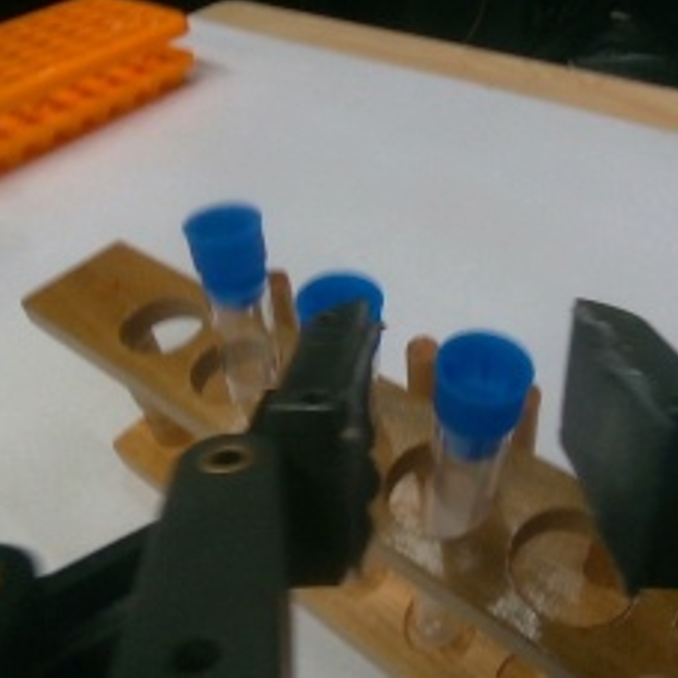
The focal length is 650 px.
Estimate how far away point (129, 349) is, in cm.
17.1
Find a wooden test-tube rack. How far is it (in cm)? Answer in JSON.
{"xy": [524, 578], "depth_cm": 11.8}
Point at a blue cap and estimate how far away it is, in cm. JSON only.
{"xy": [483, 370], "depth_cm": 10.4}
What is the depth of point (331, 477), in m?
0.074
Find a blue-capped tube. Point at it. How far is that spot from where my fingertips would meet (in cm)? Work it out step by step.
Where the fingertips would meet: at (457, 358), depth ≈ 11.2 cm
Blue-capped tube: at (224, 224), depth ≈ 13.5 cm
Forward = object depth - fingertip depth = 13.5 - 11.2 = 2.3 cm
Right of the fingertips ≈ -4.7 cm
Down from the fingertips ≈ -2.7 cm
Straight-line distance = √(forward² + right² + down²) = √(2.3² + (-4.7)² + (-2.7)²) = 5.9 cm
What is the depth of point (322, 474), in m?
0.074
